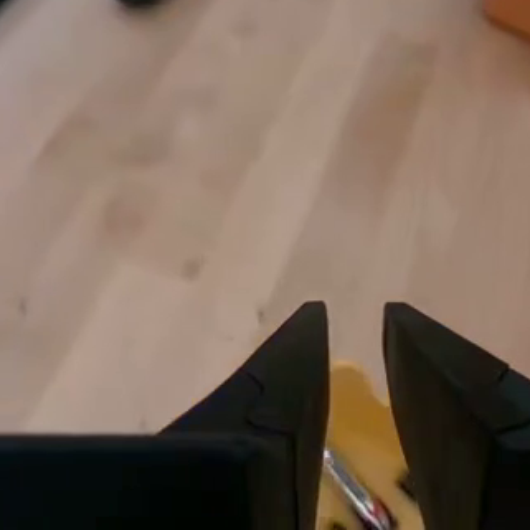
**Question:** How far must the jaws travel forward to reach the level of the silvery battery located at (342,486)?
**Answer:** 10.8 centimeters

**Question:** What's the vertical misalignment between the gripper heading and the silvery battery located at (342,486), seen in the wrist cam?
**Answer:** down 14.8 centimeters

